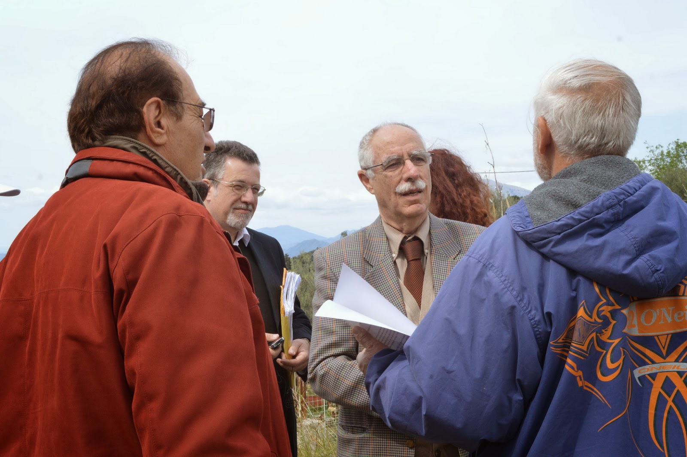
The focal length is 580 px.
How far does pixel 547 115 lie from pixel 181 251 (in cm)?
123

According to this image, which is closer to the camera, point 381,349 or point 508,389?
point 508,389

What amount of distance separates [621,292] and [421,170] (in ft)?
6.04

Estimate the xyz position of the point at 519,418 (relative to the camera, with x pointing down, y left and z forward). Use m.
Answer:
(0.56, -0.52, 1.70)

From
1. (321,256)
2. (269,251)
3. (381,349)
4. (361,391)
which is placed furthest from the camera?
(269,251)

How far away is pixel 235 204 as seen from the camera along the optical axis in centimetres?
414

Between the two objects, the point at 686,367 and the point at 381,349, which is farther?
the point at 381,349

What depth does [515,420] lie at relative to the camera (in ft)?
5.53

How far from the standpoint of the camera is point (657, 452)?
5.19 feet

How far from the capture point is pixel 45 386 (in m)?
1.36

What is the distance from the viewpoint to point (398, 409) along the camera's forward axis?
1.75 metres

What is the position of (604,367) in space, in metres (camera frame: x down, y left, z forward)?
(0.38, -0.72, 1.60)

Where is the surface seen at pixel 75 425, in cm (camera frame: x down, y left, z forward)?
(45, 62, 133)

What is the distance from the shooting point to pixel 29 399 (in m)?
1.42

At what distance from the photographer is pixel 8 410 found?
1420 millimetres

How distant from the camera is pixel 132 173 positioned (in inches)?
60.8

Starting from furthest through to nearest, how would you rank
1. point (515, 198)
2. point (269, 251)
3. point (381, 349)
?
point (515, 198) > point (269, 251) > point (381, 349)

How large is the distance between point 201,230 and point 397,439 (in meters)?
1.66

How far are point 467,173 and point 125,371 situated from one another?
3263 mm

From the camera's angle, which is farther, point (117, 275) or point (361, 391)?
point (361, 391)

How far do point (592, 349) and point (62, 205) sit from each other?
1494 mm

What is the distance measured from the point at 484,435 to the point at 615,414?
0.36 m

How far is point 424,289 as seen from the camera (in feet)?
9.98
